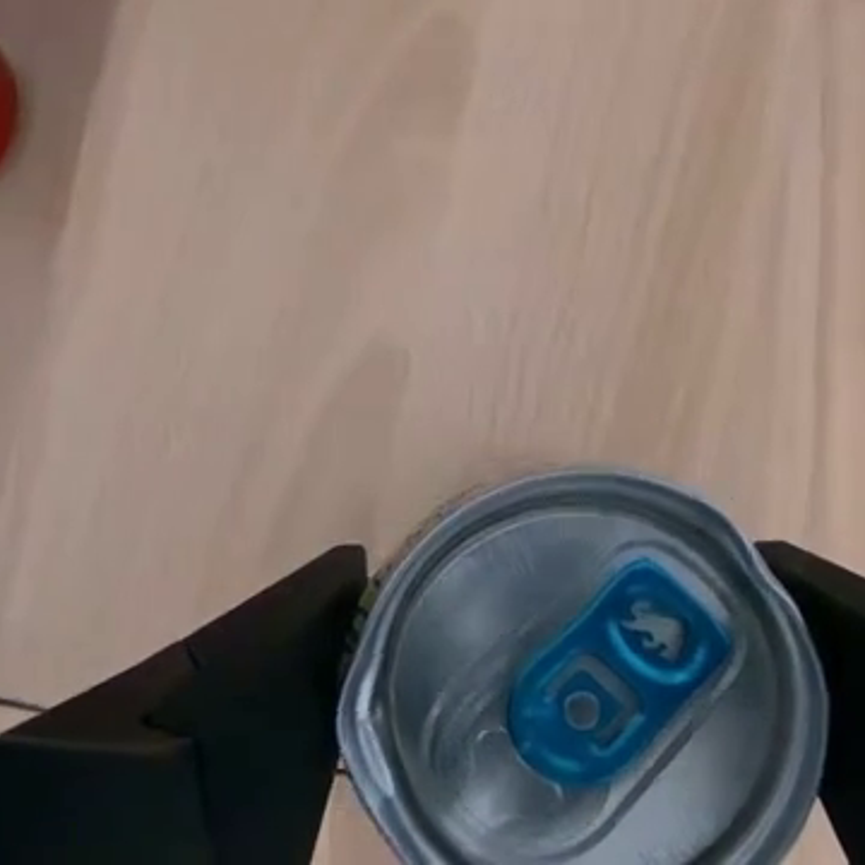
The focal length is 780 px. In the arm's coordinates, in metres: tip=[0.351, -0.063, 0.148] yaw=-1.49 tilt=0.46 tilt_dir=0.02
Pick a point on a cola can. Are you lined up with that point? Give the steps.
Cola can: at (582, 719)
Where the gripper would land: (569, 569)
Error right in the image: about -0.003 m
Error up in the image: about -0.013 m
Image right, in the arm's axes = (cos(yaw), sin(yaw)) = (cos(-1.49), sin(-1.49)) = (0.081, -0.997)
Image up, in the arm's axes = (-sin(yaw), cos(yaw)) = (0.997, 0.081)
Move = error right * image right + error up * image up = -0.003 * (0.081, -0.997) + (-0.013) * (0.997, 0.081) = (-0.013, 0.002) m
New position = tip + move = (0.351, -0.063) + (-0.013, 0.002) = (0.338, -0.061) m
Length of the move = sqrt((-0.013)^2 + 0.002^2) = 0.013 m
Lined up (within 0.02 m)? 0.013 < 0.02, so yes
